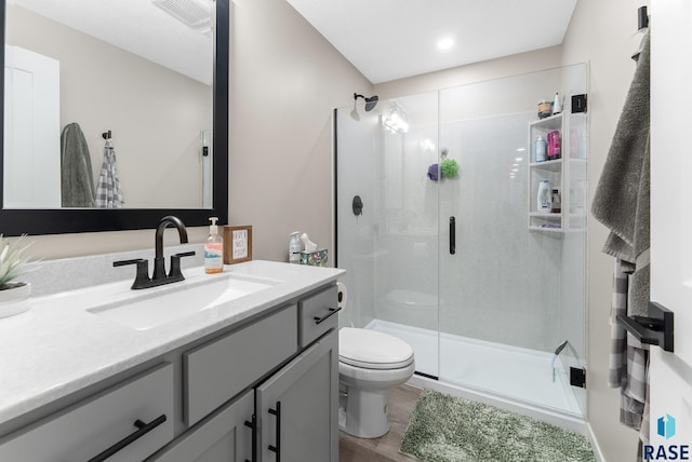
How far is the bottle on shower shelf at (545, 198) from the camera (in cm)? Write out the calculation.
Endpoints: (544, 179), (544, 212)
Physical size ≈ 23.9 cm
Size in pixels = 212 - 179 = 33 px
Focal length ≈ 310 px
Depth = focal length × physical size / size in pixels = 310 × 23.9 / 33 = 224.5 cm
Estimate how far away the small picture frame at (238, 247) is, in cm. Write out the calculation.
Endpoints: (237, 225), (237, 263)
Physical size ≈ 17.7 cm
Size in pixels = 263 - 225 = 38 px
Depth = focal length × physical size / size in pixels = 310 × 17.7 / 38 = 144.4 cm
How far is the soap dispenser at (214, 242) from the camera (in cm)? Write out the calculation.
Endpoints: (214, 216), (214, 273)
Physical size ≈ 23.0 cm
Size in pixels = 273 - 216 = 57 px
Depth = focal length × physical size / size in pixels = 310 × 23.0 / 57 = 125.1 cm
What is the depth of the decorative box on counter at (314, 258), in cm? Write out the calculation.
Endpoints: (301, 257), (328, 257)
Physical size ≈ 16.8 cm
Size in pixels = 328 - 301 = 27 px
Depth = focal length × physical size / size in pixels = 310 × 16.8 / 27 = 192.9 cm
